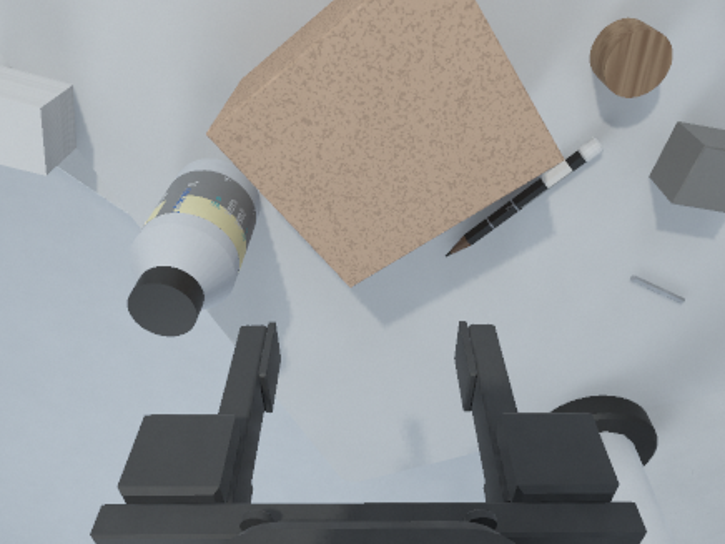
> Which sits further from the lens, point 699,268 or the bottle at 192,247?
point 699,268
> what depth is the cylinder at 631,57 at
around 25.6 centimeters
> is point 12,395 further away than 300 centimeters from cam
no
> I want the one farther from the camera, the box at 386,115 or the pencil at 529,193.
the pencil
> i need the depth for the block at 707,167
around 27.4 centimeters
